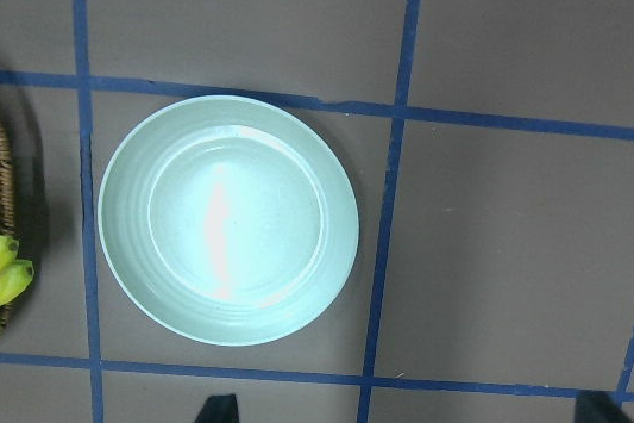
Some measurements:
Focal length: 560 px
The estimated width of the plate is 19.9cm.
